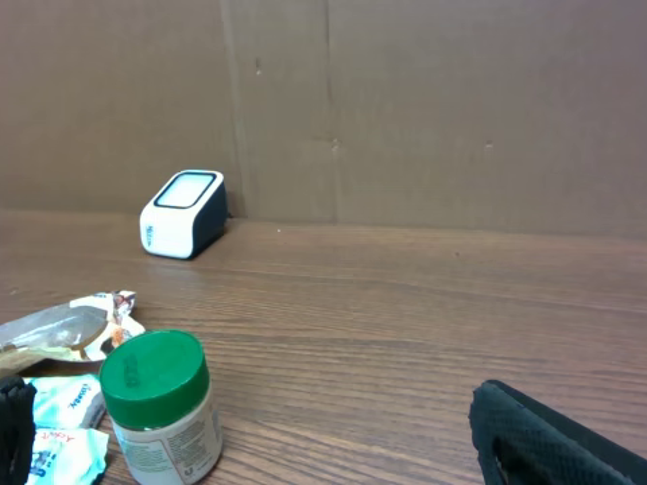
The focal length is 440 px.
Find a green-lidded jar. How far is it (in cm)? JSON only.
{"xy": [154, 375], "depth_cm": 26.3}
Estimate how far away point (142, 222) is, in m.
0.60
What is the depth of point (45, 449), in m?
0.28
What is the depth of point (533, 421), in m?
0.07
